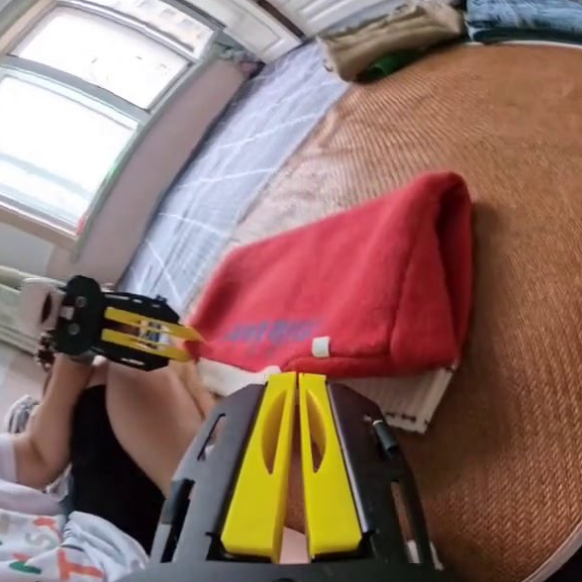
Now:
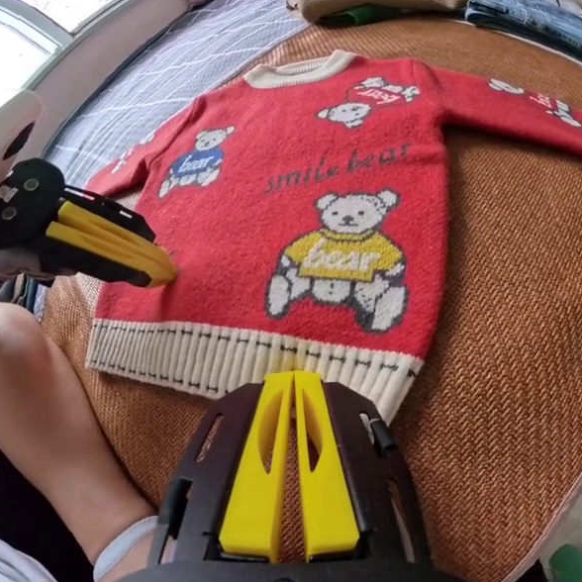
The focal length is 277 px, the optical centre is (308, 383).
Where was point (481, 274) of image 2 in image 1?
[504, 280]
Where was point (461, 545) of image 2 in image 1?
[497, 523]
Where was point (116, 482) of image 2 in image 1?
hidden
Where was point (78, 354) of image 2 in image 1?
[193, 377]
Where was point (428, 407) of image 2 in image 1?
[463, 395]
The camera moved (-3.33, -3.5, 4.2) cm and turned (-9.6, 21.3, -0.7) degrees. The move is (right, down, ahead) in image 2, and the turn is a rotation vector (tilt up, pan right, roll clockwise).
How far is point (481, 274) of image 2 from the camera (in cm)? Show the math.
Same point in image 1: (504, 280)
Lens distortion: too large to triangulate
Depth by eye: about 14.7 cm
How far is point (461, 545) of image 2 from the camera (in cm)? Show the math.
Same point in image 1: (497, 523)
Lens distortion: too large to triangulate
Depth by eye: about 12.9 cm
